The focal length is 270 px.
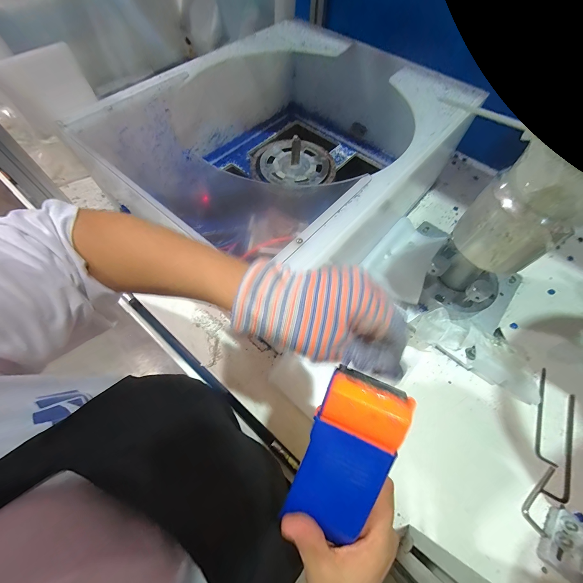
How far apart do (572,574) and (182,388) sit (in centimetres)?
50.2

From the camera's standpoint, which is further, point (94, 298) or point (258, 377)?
point (258, 377)

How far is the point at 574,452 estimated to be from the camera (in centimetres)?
38.7

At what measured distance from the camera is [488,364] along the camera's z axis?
415 mm

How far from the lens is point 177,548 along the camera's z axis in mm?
186

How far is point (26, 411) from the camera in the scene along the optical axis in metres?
0.18

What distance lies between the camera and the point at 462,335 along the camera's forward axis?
433 mm

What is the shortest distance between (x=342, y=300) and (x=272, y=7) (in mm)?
703

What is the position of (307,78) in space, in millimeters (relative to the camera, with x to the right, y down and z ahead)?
(39, -512, 646)

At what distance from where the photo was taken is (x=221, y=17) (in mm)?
669

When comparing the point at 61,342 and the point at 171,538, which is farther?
the point at 61,342

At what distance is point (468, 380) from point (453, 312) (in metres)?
0.11

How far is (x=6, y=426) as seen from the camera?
16.7cm

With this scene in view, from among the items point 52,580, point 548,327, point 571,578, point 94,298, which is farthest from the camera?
point 548,327

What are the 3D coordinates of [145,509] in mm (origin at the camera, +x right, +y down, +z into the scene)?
(-101, 151, 186)

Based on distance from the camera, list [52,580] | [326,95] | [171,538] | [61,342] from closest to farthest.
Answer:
[52,580], [171,538], [61,342], [326,95]

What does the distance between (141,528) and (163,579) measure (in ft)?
0.11

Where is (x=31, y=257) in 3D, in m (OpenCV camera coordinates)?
(-0.189, -0.024, 0.195)

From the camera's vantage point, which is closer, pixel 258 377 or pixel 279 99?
pixel 258 377

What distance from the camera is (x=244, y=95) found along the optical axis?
0.60 m

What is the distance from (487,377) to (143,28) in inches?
43.48

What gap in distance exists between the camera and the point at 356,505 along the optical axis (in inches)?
7.79

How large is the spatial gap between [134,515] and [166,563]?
0.04 metres
